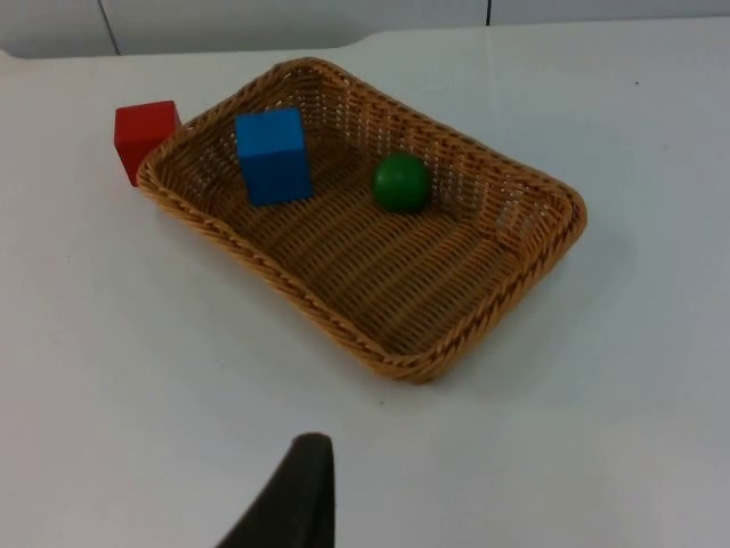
What is the distance between the camera and the spot at pixel (x=313, y=306) (cm)? Leave out the unit.
42.1
How far does the spot at pixel (x=583, y=425) lie from the point of view of this shot (cm)? Leave out the unit.
42.4
Along the viewing direction, how far away is the spot at pixel (x=723, y=422) (cm)? Leave out the unit.
41.8
Which is nearer in depth, the spot at pixel (x=605, y=289) or the spot at pixel (x=727, y=474)?
spot at pixel (x=727, y=474)
What's the depth of the spot at pixel (x=62, y=473) in this frame (cm)? Leave out the unit.
43.3
What distance is the spot at pixel (x=57, y=273) from the camera at (cm)? Leave out the unit.
53.8
how far the spot at pixel (x=727, y=474) from the spot at pixel (x=723, y=422)
Use cm. Leave out the unit.
3.3
